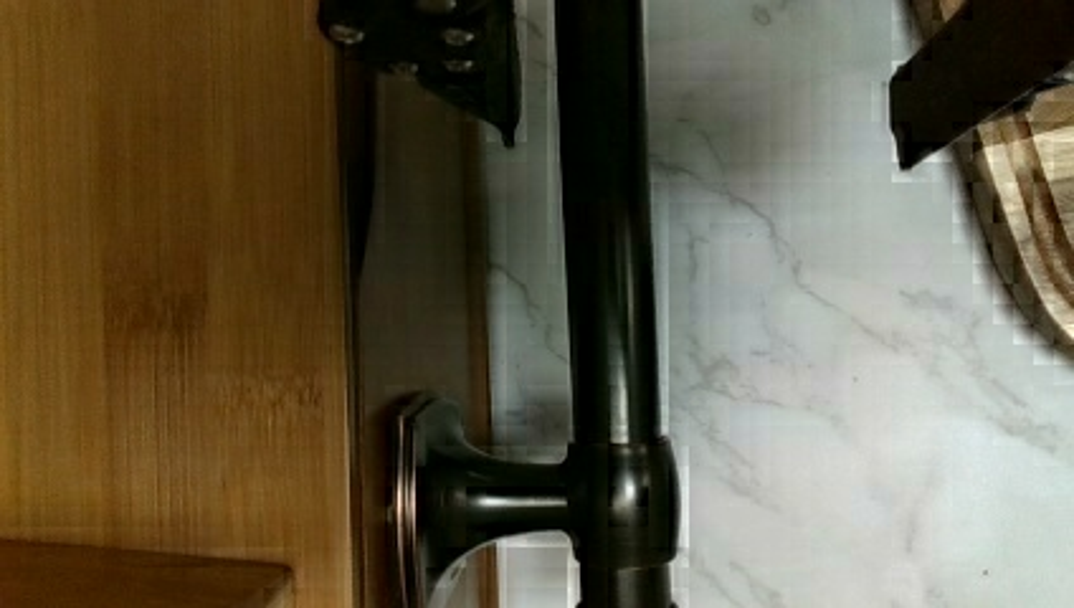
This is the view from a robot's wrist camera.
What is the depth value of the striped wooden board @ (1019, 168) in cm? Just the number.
23.5

